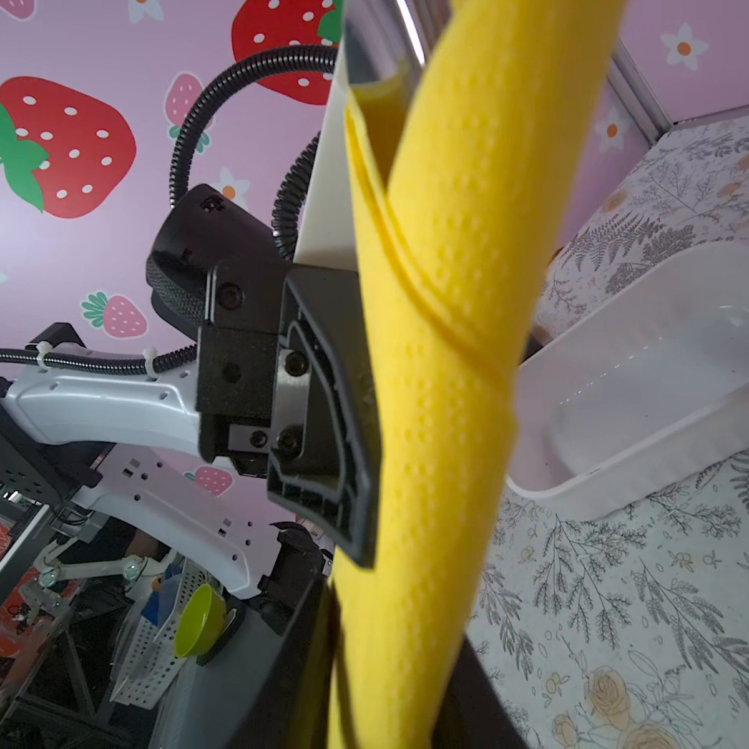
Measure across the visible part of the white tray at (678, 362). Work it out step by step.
True size ≈ 16.5 cm
Edges: (617, 293), (702, 469)
Apparent size = √((702 − 617)² + (469 − 293)²) = 195 px
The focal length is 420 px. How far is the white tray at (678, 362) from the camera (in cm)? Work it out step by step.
Distance = focal length × true size ÷ apparent size = 420 × 16.5 ÷ 195 = 35.5 cm
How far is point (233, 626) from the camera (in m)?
0.755
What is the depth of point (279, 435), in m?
0.125
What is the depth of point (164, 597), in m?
0.869
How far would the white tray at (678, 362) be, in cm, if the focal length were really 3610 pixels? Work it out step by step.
Distance = focal length × true size ÷ apparent size = 3610 × 16.5 ÷ 195 = 305.5 cm
